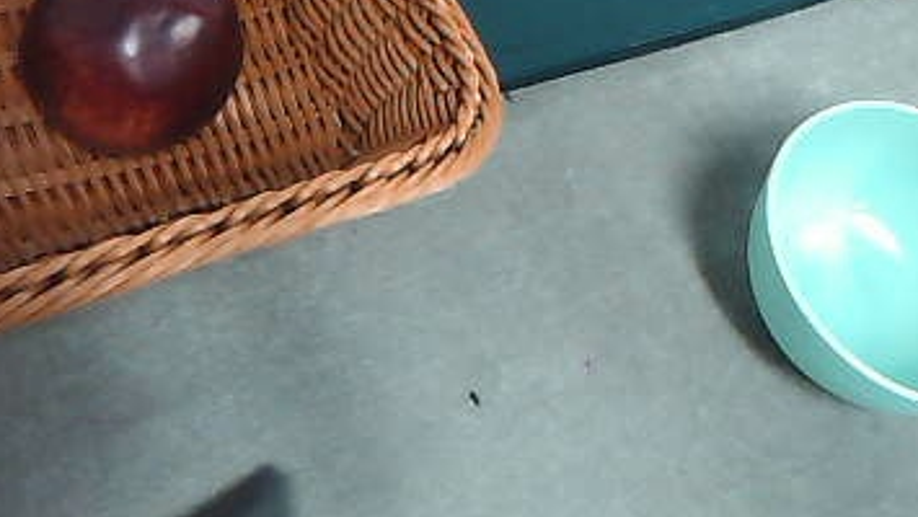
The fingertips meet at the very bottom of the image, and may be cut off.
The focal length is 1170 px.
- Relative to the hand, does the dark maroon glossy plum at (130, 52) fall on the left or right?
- Left.
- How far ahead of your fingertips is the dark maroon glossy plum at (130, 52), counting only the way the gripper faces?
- Roughly 22.0 centimetres ahead of the tips.
